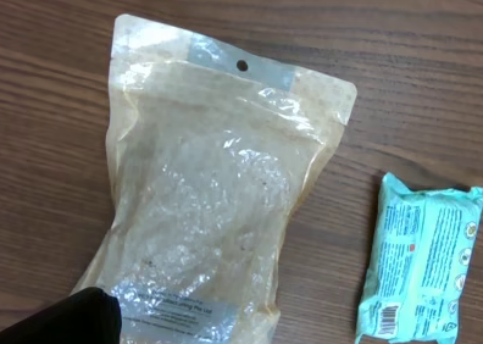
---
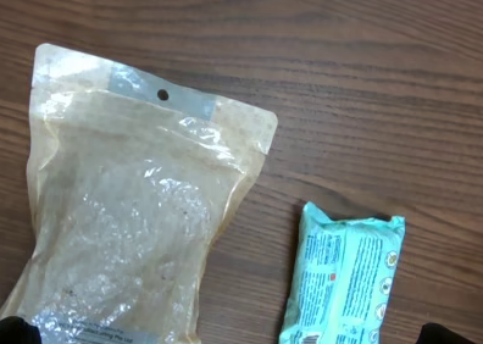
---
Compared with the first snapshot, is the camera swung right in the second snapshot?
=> Yes
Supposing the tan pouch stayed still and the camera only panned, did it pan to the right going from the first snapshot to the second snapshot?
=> Yes
